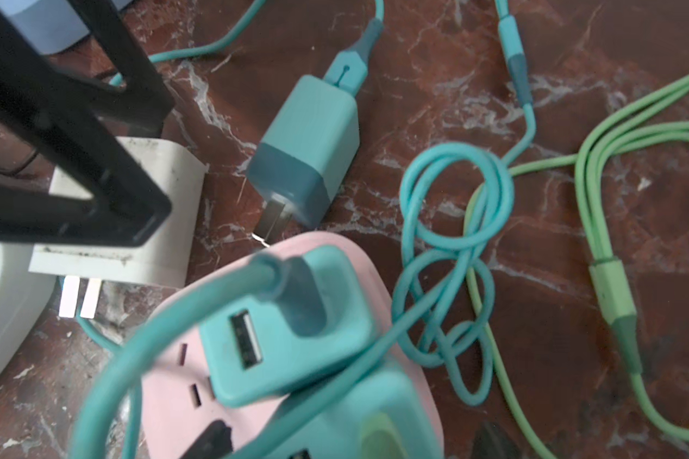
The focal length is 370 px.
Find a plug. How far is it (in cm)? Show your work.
Pixel: (276, 342)
Opposite edges: (204, 353), (361, 286)
Apparent size = sqrt((361 - 204)^2 + (353 - 286)^2) = 171 px
True size ≈ 4.0 cm
Depth = focal length * true size / apparent size = 370 * 4.0 / 171 = 8.7 cm
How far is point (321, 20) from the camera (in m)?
0.195
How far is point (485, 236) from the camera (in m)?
0.113
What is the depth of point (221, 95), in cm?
19.0
